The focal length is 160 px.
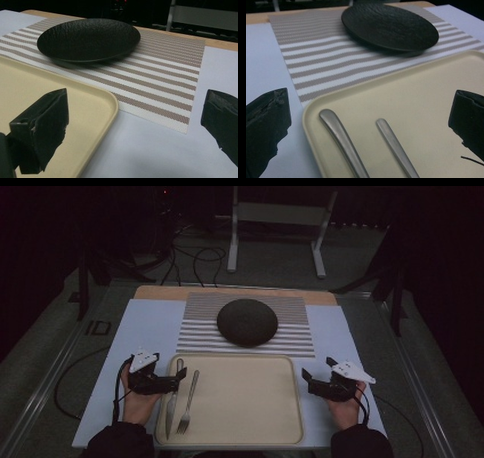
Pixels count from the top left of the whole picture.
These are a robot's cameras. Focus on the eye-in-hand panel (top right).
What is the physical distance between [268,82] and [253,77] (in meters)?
0.024

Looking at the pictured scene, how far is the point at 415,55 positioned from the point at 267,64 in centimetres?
26.1

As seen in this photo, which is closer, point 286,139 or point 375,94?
point 286,139

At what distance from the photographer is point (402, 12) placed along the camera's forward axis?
410 millimetres

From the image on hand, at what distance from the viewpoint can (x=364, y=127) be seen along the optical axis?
0.611 feet

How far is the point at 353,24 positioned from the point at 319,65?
13.2 cm

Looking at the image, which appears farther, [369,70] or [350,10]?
[350,10]

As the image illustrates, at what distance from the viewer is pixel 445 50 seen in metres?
0.353

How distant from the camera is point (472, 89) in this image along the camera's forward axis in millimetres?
272

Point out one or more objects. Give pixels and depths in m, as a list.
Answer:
- knife (341, 142): 0.164 m

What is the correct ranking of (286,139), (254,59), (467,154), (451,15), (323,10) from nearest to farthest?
(286,139)
(467,154)
(254,59)
(323,10)
(451,15)

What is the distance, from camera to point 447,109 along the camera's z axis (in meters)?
0.231

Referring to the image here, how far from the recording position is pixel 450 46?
37.1 cm

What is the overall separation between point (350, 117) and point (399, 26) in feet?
0.895

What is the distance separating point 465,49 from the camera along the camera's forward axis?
37.4 cm

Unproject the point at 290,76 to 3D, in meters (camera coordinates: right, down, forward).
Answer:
(-0.107, -0.018, 0.224)

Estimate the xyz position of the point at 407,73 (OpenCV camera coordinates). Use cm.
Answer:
(6.7, -2.4, 26.1)

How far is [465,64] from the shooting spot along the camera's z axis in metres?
0.323
